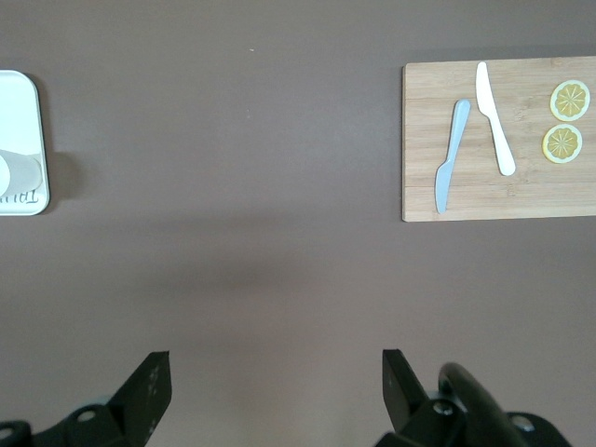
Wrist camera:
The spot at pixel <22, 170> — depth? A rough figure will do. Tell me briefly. The depth of the spot at pixel <22, 170> is 21 inches.
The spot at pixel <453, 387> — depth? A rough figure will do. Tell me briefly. The depth of the spot at pixel <453, 387> is 4 inches.
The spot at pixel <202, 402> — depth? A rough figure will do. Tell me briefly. The depth of the spot at pixel <202, 402> is 25 inches.
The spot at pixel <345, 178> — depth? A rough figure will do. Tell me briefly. The depth of the spot at pixel <345, 178> is 23 inches.
